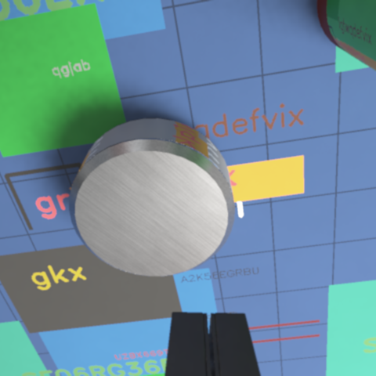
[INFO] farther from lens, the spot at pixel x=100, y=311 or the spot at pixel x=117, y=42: The spot at pixel x=100, y=311.
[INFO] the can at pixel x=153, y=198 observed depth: 7.5 inches.
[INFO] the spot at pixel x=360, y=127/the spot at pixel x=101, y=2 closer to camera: The spot at pixel x=101, y=2.
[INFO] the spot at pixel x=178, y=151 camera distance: 7.0 inches.
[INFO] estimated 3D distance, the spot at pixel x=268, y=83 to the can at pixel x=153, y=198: 3.2 inches.
